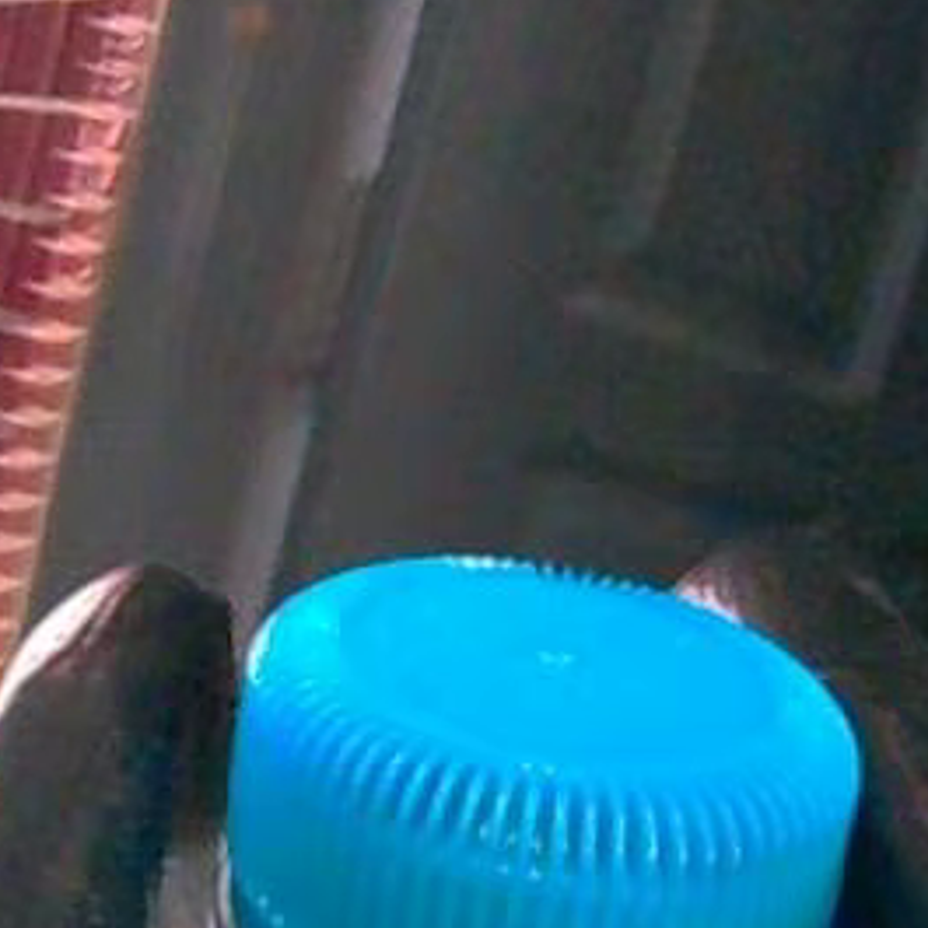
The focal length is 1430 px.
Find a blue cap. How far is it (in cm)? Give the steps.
Position in the image: (544, 803)
Opposite edges: (234, 783), (830, 910)
Size in the image = √((830 - 234)² + (910 - 783)²) = 609 px
True size ≈ 2.9 cm
Depth = focal length · true size / size in the image = 1430 · 2.9 / 609 = 6.8 cm
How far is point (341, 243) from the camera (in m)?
0.665
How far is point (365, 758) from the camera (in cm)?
6.6
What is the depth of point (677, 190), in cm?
75.8
